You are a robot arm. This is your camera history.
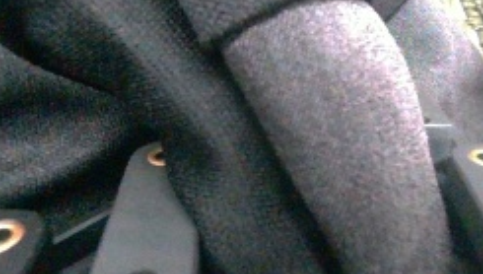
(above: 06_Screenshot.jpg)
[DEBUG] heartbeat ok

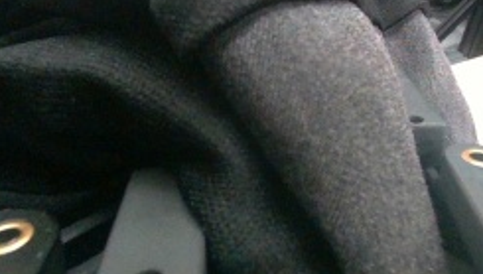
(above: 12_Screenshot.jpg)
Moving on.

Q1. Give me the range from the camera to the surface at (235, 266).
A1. Maybe 6.7 centimetres.

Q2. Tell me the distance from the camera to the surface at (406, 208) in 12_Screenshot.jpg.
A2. The camera is 6.4 centimetres from the surface at (406, 208) in 12_Screenshot.jpg.

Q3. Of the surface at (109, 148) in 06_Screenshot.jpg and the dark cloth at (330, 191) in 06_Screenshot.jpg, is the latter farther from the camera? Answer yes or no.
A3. no

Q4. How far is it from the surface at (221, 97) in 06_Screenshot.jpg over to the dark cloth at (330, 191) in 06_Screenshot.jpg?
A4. My estimate is 2.2 centimetres.

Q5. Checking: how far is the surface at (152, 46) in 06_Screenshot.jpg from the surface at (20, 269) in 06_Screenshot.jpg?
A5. They're about 3.6 centimetres apart.

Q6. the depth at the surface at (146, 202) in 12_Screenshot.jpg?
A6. The camera is 7.2 centimetres from the surface at (146, 202) in 12_Screenshot.jpg.

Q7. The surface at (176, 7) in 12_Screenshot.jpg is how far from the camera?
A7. 6.8 centimetres or so.

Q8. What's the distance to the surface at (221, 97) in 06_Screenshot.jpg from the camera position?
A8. I'd say 6.8 centimetres.

